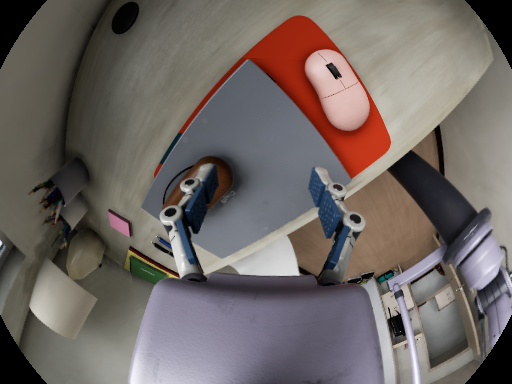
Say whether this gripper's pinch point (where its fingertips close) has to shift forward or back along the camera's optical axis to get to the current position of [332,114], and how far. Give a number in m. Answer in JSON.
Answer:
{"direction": "forward", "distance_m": 0.036}

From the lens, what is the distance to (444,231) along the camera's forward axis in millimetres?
205

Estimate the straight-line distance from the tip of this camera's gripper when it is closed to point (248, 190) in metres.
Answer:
0.120

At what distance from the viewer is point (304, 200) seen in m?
0.264

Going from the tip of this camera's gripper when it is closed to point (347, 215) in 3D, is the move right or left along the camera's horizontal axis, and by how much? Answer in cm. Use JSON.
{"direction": "right", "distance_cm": 4.8}

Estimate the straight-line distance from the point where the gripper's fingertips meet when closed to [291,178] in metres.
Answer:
0.111

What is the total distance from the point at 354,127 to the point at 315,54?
103 millimetres

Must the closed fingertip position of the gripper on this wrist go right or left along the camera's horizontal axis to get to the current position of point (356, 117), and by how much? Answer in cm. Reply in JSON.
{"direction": "right", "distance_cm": 11.5}

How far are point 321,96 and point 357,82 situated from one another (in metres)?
0.050

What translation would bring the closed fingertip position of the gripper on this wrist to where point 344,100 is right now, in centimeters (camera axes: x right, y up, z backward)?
(9.4, 9.6, -1.7)

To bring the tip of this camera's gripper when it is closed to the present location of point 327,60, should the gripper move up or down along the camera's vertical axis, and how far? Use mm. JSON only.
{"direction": "up", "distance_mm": 139}

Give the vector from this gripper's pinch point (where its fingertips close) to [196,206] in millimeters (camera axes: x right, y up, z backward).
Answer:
(-45, -17, 35)

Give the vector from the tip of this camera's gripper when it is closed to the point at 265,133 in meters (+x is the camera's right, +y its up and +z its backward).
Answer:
(0.005, 0.065, -0.064)

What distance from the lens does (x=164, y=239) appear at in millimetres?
395

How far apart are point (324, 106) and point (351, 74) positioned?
5.4 centimetres

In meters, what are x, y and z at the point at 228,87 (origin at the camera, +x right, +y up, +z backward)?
(-0.032, 0.121, -0.171)

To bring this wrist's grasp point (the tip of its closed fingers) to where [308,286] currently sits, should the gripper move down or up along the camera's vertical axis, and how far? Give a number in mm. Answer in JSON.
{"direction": "down", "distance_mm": 39}

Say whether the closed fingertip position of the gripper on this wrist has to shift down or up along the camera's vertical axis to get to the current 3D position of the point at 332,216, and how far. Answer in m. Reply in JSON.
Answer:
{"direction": "down", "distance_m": 0.023}

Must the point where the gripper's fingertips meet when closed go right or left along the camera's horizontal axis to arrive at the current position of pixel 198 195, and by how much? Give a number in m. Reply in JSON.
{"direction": "left", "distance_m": 0.044}

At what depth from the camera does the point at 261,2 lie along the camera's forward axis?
116mm
